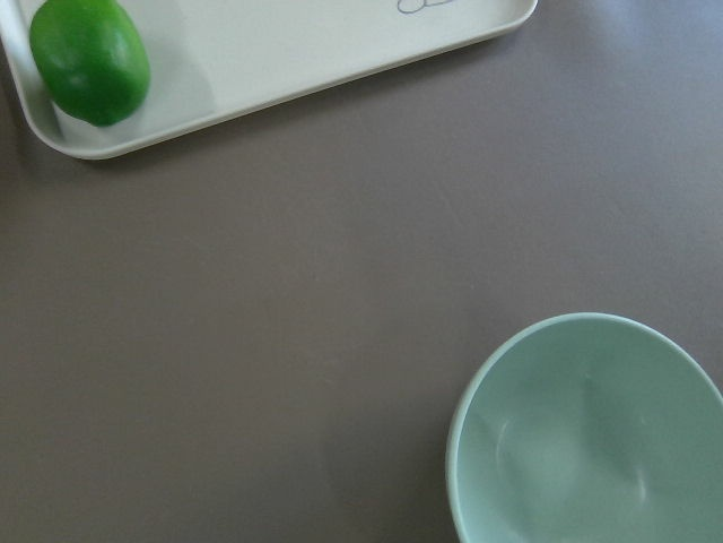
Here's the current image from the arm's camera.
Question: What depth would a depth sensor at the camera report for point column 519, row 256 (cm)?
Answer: 29.7 centimetres

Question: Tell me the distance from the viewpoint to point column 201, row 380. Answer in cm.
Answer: 26.0 centimetres

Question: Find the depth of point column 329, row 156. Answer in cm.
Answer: 29.5 centimetres

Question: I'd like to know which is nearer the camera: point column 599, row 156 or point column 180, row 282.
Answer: Point column 180, row 282

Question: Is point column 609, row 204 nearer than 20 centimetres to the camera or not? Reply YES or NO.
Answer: NO

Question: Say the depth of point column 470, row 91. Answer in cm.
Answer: 31.7 centimetres

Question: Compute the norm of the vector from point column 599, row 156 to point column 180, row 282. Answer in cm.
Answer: 25.4 centimetres

